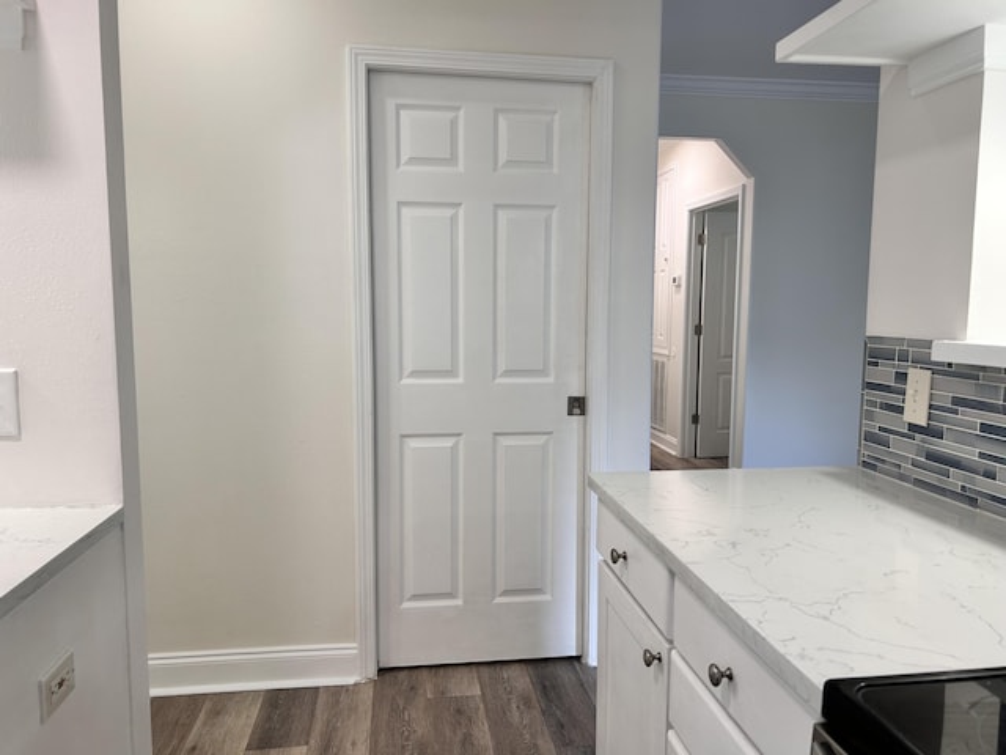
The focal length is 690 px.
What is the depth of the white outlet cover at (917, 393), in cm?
142.5
